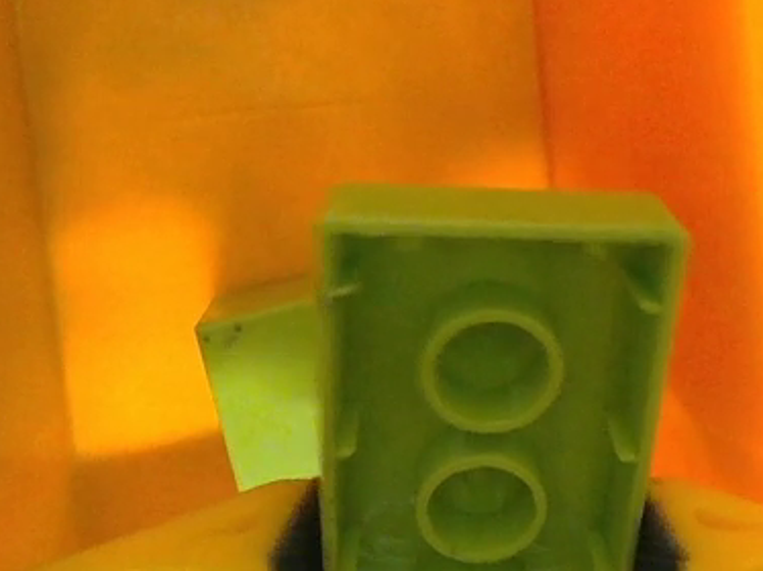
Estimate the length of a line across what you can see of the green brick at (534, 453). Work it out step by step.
Actual size ~ 3.1 cm
Opposite edges: (323, 449), (650, 456)
Size in the image = sqrt((650 - 323)**2 + (456 - 449)**2) = 327 px
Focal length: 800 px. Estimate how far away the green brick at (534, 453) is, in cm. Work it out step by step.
Depth = focal length * actual size / size in the image = 800 * 3.1 / 327 = 7.6 cm
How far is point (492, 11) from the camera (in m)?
0.159
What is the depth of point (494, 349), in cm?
7.7
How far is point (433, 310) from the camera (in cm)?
7.5
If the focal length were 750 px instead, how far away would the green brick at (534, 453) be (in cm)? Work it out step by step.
Depth = focal length * actual size / size in the image = 750 * 3.1 / 327 = 7.1 cm
